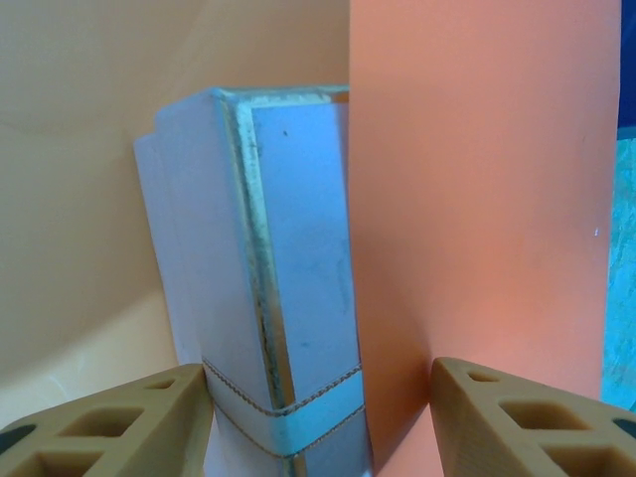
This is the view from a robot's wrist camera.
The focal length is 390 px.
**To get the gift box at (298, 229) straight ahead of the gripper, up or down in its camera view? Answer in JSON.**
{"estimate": "up"}

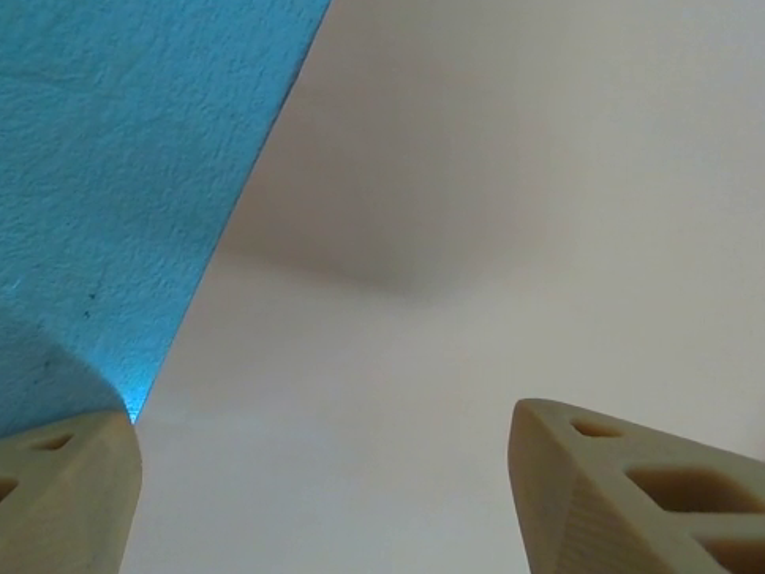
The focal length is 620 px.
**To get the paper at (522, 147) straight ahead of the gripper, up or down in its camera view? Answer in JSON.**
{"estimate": "up"}

